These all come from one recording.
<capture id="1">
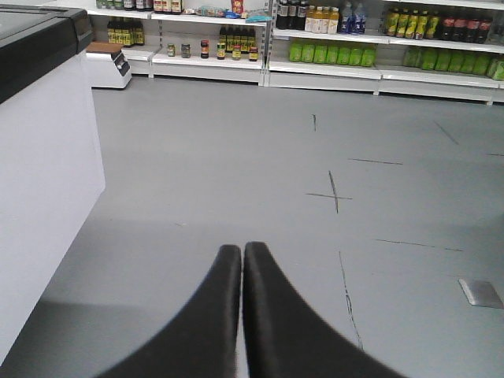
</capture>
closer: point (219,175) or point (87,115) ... Point (87,115).
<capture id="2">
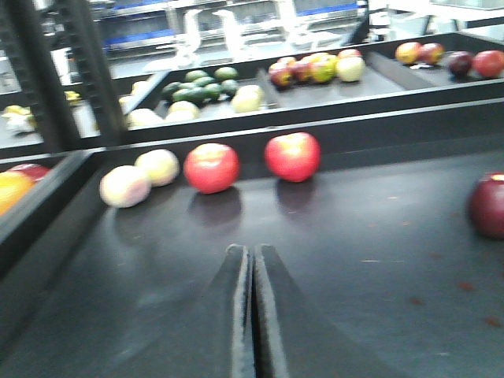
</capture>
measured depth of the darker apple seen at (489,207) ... 497 millimetres.
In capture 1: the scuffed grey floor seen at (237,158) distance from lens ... 2125 millimetres.
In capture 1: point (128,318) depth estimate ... 1203 millimetres.
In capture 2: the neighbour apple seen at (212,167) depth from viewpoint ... 708 millimetres.
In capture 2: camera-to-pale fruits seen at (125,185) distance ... 713 millimetres.
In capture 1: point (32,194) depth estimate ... 779 millimetres.
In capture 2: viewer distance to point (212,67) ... 1586 millimetres.
